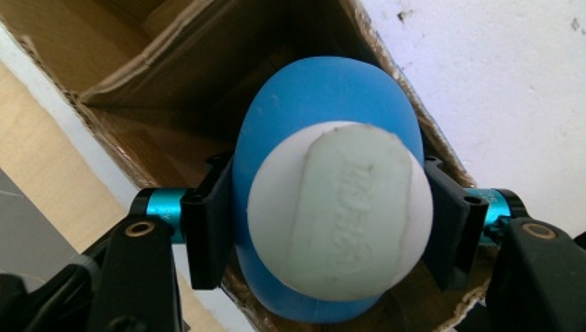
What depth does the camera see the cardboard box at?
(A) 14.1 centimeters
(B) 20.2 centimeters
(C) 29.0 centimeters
(A)
